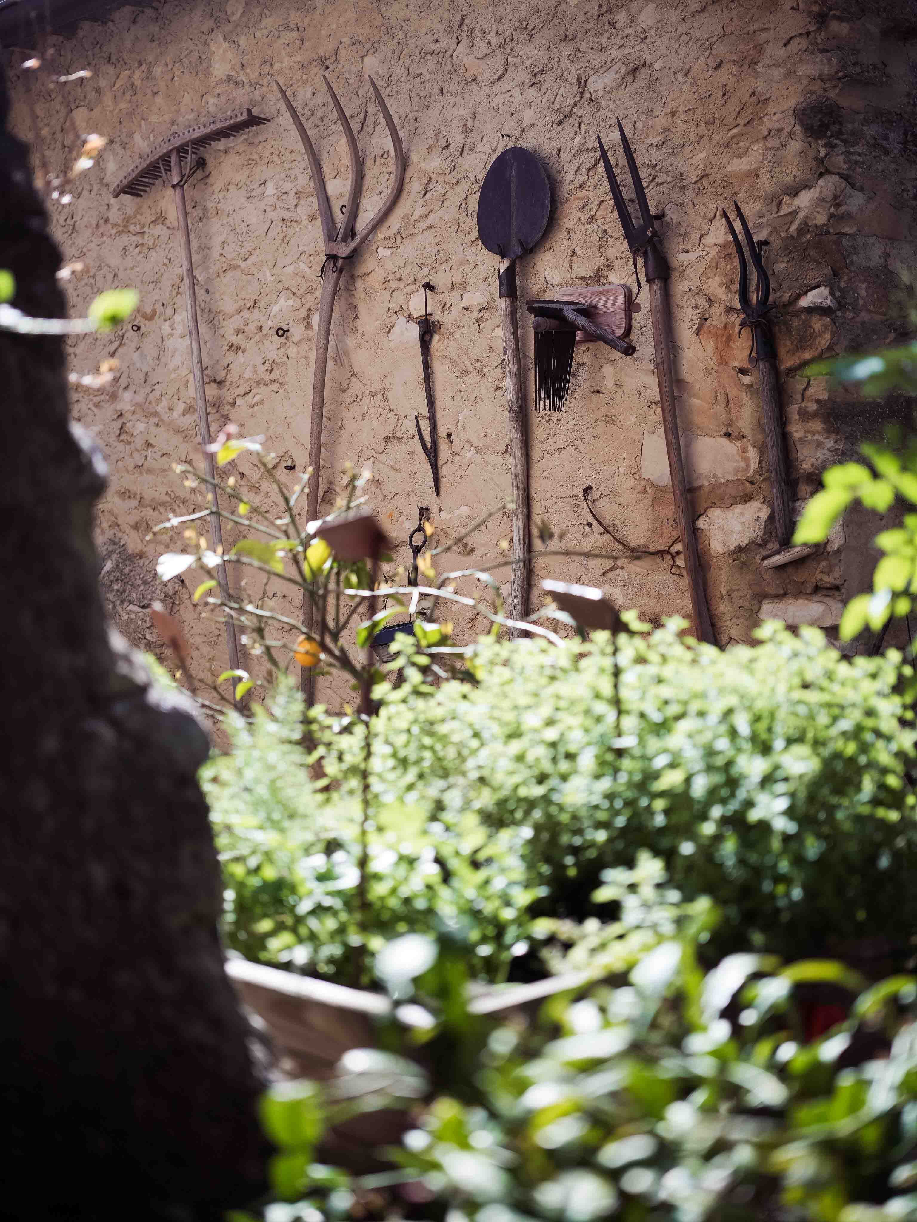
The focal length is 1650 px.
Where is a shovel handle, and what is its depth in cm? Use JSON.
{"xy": [515, 453], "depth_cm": 421.3}
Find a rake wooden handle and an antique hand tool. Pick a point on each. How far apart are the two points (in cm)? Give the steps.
Rake wooden handle: at (202, 404), depth ≈ 485.8 cm
Antique hand tool: at (333, 277), depth ≈ 455.9 cm
Offset in the image plane ≈ 51.6 cm
Depth offset = 485.8 - 455.9 = 29.9 cm
Distance = sqrt(offset in the image plane^2 + depth offset^2) = sqrt(51.6^2 + 29.9^2) = 59.6 cm
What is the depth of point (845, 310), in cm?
382.9
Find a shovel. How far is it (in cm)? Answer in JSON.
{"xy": [511, 240], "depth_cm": 421.7}
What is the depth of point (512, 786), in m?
2.508
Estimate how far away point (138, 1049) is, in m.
2.207
